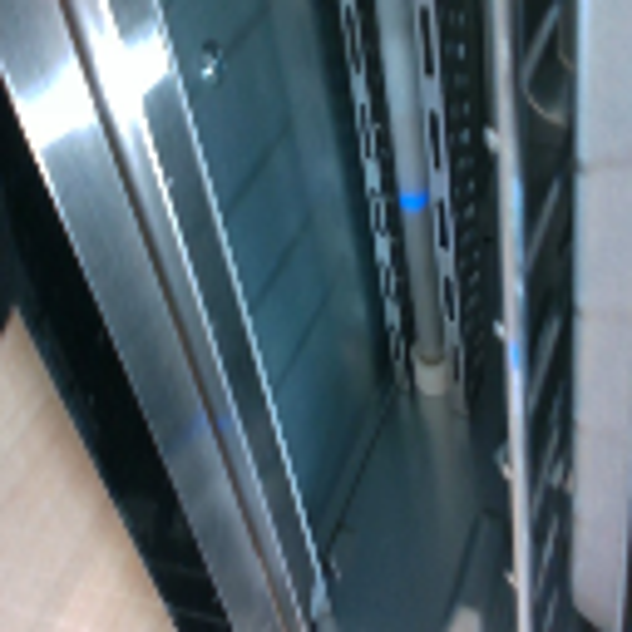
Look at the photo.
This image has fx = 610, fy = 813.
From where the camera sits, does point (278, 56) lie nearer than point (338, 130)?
Yes

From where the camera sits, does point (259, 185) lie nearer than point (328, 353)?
Yes

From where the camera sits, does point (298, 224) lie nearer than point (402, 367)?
Yes

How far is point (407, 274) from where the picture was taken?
23.3 cm

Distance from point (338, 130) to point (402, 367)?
7.7 cm

